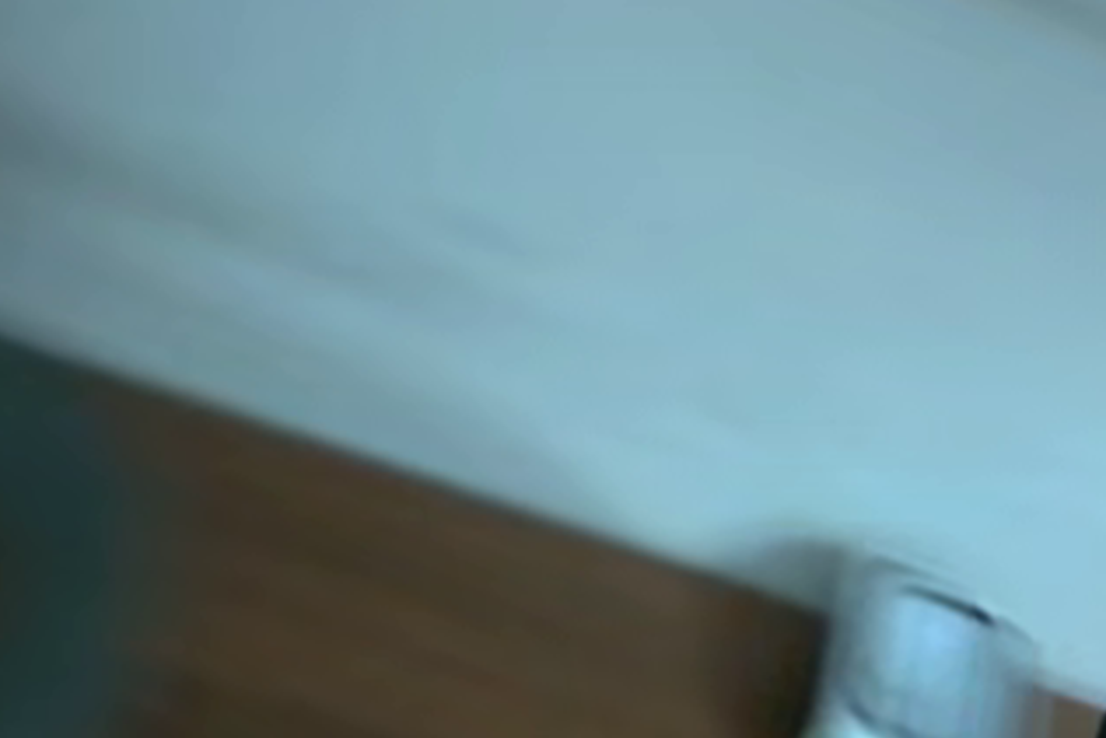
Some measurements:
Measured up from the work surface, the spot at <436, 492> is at 0.000 metres.
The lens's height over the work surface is 0.501 metres.
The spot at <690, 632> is 0.000 metres above the work surface.
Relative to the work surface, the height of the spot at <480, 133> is 0.216 metres.
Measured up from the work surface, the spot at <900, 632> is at 0.076 metres.
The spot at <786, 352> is 0.165 metres above the work surface.
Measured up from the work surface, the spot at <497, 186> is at 0.194 metres.
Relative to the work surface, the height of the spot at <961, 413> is 0.170 metres.
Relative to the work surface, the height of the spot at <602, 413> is 0.082 metres.
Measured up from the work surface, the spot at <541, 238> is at 0.175 metres.
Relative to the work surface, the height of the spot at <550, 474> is 0.022 metres.
